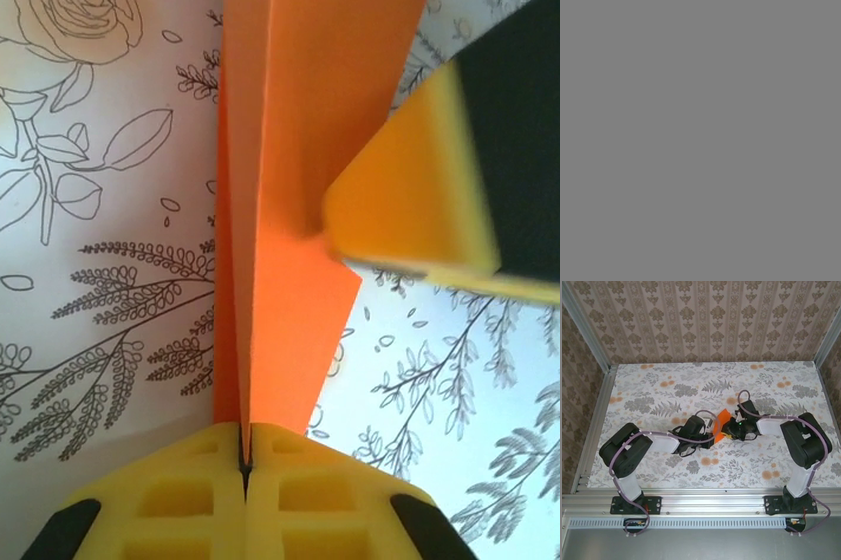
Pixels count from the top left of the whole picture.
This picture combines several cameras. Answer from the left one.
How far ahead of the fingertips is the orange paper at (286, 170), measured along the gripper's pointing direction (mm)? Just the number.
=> 44
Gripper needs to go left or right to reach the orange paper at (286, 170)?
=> right
